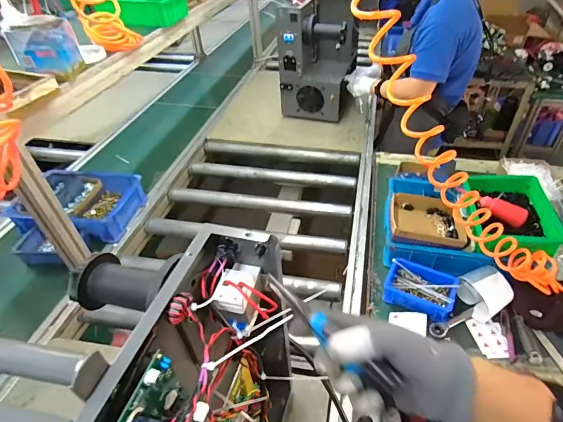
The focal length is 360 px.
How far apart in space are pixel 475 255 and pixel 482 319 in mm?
142

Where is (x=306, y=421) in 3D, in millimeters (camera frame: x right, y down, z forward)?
(48, 383, 649)

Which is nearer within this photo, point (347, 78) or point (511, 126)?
point (347, 78)

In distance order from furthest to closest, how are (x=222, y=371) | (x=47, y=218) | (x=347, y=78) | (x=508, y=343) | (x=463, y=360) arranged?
(x=347, y=78)
(x=47, y=218)
(x=508, y=343)
(x=222, y=371)
(x=463, y=360)

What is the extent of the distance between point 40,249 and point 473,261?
1.08 metres

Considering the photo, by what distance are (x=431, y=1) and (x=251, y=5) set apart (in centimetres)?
99.9

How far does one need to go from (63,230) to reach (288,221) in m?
0.74

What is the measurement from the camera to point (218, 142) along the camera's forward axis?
1.40 m

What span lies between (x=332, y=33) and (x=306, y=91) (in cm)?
23.7

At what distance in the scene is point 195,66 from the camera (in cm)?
206.5

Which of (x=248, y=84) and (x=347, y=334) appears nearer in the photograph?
(x=347, y=334)

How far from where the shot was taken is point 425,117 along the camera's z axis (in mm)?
1341

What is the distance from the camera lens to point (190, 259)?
0.40m

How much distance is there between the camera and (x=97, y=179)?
3.741 ft

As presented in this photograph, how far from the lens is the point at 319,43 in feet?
4.95

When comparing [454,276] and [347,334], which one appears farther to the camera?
[454,276]

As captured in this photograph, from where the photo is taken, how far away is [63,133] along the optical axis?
4.598ft

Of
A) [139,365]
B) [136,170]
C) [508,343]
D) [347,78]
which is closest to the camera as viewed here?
[139,365]

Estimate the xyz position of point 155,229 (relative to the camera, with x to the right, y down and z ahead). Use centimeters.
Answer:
(-36.9, 5.6, 111.1)

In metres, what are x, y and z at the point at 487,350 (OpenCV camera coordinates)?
(0.422, 0.287, 0.694)

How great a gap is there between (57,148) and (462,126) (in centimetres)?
154.8

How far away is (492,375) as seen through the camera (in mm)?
284

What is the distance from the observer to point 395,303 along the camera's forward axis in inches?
30.92
